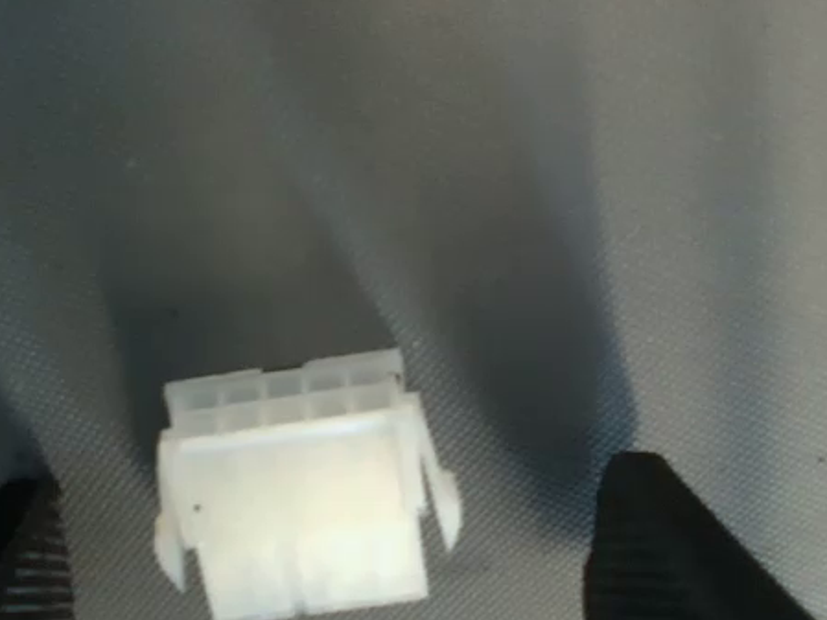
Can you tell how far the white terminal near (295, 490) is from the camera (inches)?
Approx. 4 in.
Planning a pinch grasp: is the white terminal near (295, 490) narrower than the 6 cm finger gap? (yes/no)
Yes.
